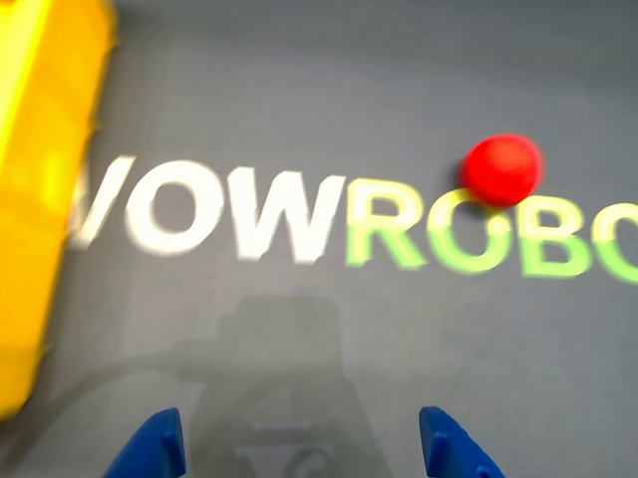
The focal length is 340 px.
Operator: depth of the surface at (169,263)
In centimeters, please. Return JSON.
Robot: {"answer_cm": 15.5}
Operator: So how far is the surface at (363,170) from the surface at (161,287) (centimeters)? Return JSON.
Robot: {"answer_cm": 11.1}
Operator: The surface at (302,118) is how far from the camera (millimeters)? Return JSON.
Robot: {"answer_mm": 185}
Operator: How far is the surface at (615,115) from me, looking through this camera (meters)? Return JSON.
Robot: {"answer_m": 0.209}
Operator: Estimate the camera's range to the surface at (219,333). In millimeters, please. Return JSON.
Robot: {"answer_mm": 149}
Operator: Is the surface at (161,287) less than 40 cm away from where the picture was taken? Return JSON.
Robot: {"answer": true}
